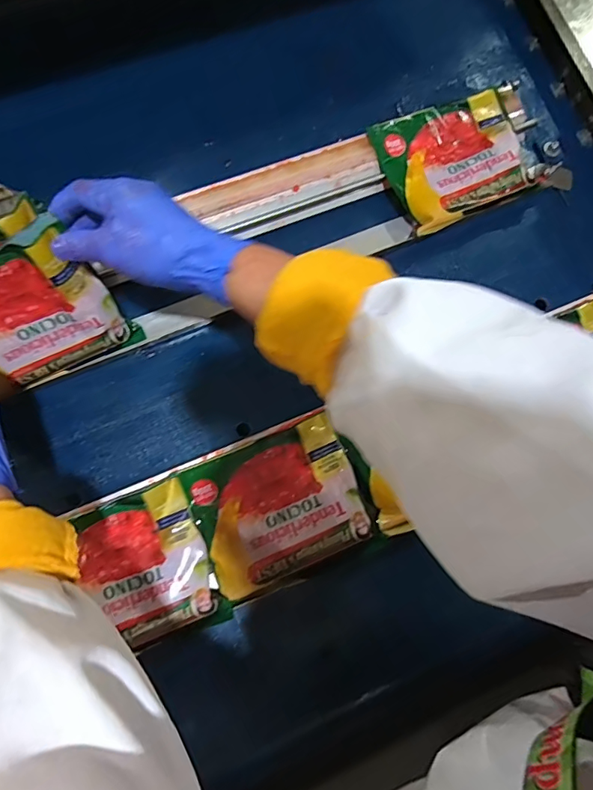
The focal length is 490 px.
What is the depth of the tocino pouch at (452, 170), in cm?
49.7
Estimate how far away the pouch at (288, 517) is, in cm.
41.0
